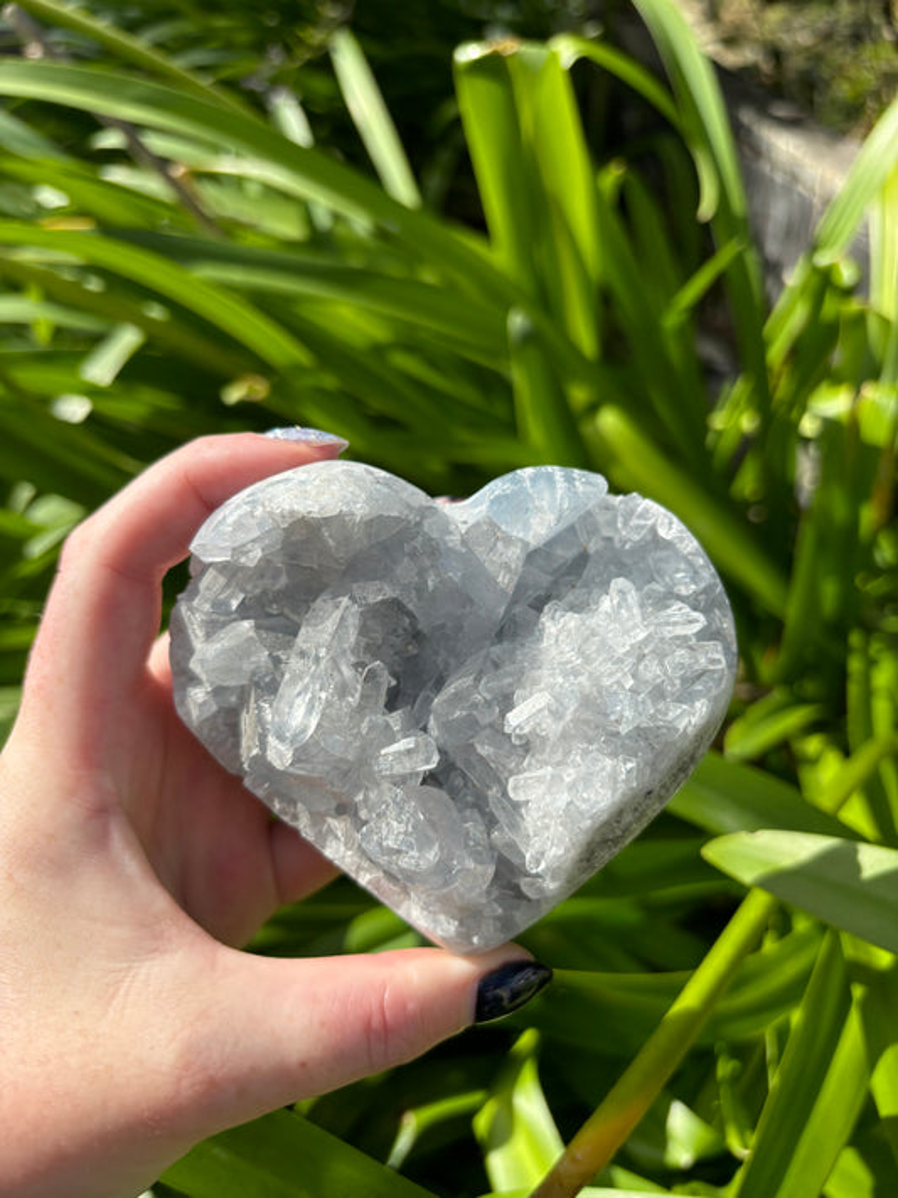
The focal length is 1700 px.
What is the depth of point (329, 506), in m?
0.283
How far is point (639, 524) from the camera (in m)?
0.304
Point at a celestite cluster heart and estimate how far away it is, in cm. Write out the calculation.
Position in the image: (455, 679)
Endpoints: (172, 629), (718, 725)
Apparent size = sqrt((718 - 172)^2 + (725 - 629)^2) = 554 px
Real size: about 9.5 cm
Distance = focal length * real size / apparent size = 1700 * 9.5 / 554 = 29.2 cm
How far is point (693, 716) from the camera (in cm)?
28.6
